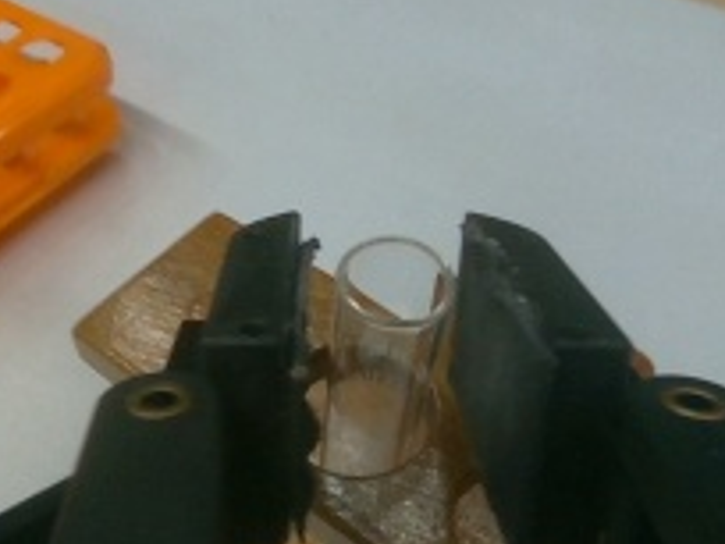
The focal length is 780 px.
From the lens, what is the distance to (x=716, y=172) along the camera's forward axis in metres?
0.273

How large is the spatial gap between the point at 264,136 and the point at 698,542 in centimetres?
24.7

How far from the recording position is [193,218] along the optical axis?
25.8 cm

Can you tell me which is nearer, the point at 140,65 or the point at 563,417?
the point at 563,417

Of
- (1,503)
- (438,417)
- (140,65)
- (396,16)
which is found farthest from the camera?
(396,16)

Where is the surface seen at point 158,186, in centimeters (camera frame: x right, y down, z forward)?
(-7.3, -3.0, 26.8)

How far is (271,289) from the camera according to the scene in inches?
3.17

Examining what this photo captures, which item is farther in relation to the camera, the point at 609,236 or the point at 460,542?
the point at 609,236

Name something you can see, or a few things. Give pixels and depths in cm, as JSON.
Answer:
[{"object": "wooden block", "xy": [165, 300], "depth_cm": 12.7}]

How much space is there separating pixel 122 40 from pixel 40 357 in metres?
0.167

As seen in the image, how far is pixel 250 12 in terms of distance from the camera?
0.342 metres

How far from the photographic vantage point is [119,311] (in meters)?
0.125

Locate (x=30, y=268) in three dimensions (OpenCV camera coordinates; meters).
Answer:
(-0.108, -0.001, 0.243)

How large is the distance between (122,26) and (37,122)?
128 mm

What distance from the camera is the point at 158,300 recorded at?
12.6cm

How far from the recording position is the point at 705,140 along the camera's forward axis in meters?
0.284

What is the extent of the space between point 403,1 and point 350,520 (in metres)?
0.299

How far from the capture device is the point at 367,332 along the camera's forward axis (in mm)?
83
